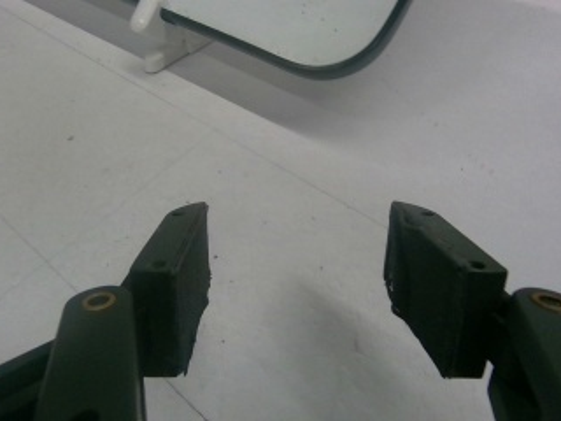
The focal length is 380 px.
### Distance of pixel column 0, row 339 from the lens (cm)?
12.2cm or so.

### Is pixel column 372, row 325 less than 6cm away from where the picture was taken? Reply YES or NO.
NO

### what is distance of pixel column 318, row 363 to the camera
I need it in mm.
Estimated at 121mm.

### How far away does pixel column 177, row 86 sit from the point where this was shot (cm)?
The depth is 20.3cm.

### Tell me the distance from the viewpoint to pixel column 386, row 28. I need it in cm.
I'd estimate 15.3cm.

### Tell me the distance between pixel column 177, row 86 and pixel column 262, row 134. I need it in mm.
Straight line: 59mm.

